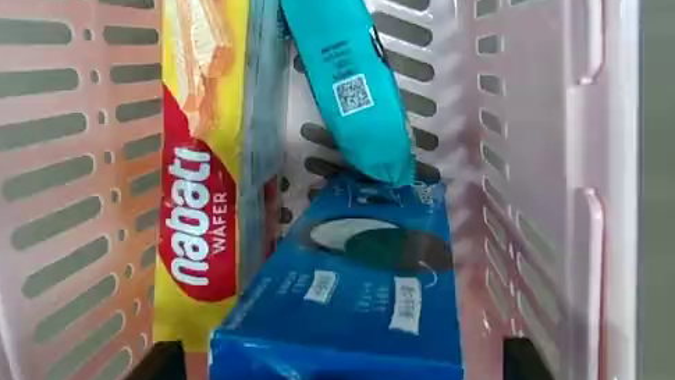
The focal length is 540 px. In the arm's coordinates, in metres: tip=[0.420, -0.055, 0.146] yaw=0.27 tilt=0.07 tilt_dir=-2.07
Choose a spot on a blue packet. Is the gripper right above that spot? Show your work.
Blue packet: at (341, 331)
Where the gripper would land: (349, 342)
Error right in the picture ≈ 0.001 m
Error up in the picture ≈ 0.016 m
Picture right, in the arm's axes = (cos(yaw), sin(yaw)) = (cos(0.27), sin(0.27)) = (0.964, 0.267)
Picture up, in the arm's axes = (-sin(yaw), cos(yaw)) = (-0.267, 0.964)
Move = error right * picture right + error up * picture up = 0.001 * (0.964, 0.267) + 0.016 * (-0.267, 0.964) = (-0.003, 0.016) m
Goal = tip + move = (0.420, -0.055) + (-0.003, 0.016) = (0.417, -0.039) m
Length of the move = sqrt((-0.003)^2 + 0.016^2) = 0.016 m
Lined up (within 0.02 m)? 0.016 < 0.02, so yes
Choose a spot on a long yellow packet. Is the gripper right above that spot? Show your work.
Long yellow packet: at (205, 70)
Where the gripper would land: (349, 342)
Error right in the picture ≈ -0.054 m
Error up in the picture ≈ 0.077 m
Picture right, in the arm's axes = (cos(yaw), sin(yaw)) = (cos(0.27), sin(0.27)) = (0.964, 0.267)
Picture up, in the arm's axes = (-sin(yaw), cos(yaw)) = (-0.267, 0.964)
Move = error right * picture right + error up * picture up = -0.054 * (0.964, 0.267) + 0.077 * (-0.267, 0.964) = (-0.073, 0.060) m
Goal = tip + move = (0.420, -0.055) + (-0.073, 0.060) = (0.347, 0.005) m
Length of the move = sqrt((-0.073)^2 + 0.060^2) = 0.094 m
Lined up (within 0.02 m)? 0.094 >= 0.02, so no
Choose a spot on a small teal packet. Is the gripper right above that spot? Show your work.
Small teal packet: at (341, 81)
Where the gripper would land: (349, 342)
Error right in the picture ≈ -0.013 m
Error up in the picture ≈ 0.071 m
Picture right, in the arm's axes = (cos(yaw), sin(yaw)) = (cos(0.27), sin(0.27)) = (0.964, 0.267)
Picture up, in the arm's axes = (-sin(yaw), cos(yaw)) = (-0.267, 0.964)
Move = error right * picture right + error up * picture up = -0.013 * (0.964, 0.267) + 0.071 * (-0.267, 0.964) = (-0.031, 0.065) m
Goal = tip + move = (0.420, -0.055) + (-0.031, 0.065) = (0.389, 0.010) m
Length of the move = sqrt((-0.031)^2 + 0.065^2) = 0.072 m
Lined up (within 0.02 m)? 0.072 >= 0.02, so no
